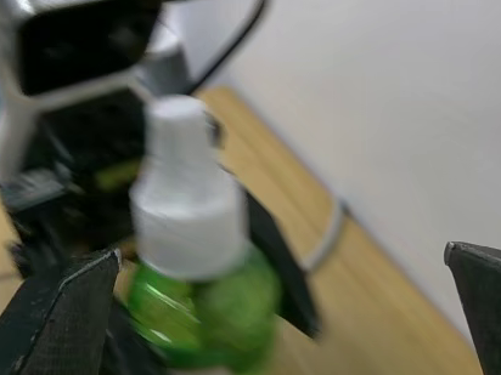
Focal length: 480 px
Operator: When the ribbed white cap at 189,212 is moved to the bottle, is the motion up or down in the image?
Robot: down
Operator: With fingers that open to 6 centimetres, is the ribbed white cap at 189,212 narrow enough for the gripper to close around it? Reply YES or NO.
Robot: YES
